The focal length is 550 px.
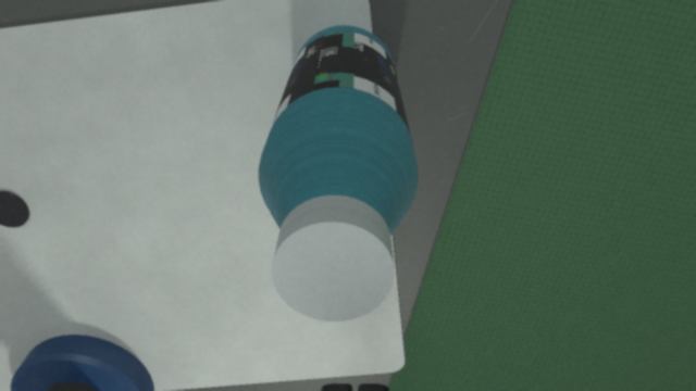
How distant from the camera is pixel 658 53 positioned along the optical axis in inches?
40.45

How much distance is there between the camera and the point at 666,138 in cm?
110.7

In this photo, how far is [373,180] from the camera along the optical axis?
0.15 meters

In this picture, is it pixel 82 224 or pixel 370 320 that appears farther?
pixel 370 320

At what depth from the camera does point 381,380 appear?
38.7 cm

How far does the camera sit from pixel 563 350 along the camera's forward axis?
54.30 inches

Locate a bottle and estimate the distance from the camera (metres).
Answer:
(337, 175), 0.149 metres

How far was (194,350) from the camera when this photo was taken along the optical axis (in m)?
0.37

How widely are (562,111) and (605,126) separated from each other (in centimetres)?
9.5

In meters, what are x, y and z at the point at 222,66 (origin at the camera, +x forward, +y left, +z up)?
(0.280, 0.063, 0.065)

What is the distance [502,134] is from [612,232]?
356mm

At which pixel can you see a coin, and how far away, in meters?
(12, 210), 0.319 meters

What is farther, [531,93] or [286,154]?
[531,93]

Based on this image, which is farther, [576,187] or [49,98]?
[576,187]

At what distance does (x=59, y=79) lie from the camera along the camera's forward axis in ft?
0.93

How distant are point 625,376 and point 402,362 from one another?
1291 millimetres

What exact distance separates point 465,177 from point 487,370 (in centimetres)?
56.3

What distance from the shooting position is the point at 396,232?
329 mm

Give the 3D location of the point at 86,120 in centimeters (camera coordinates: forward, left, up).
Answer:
(29.4, 13.9, 4.0)
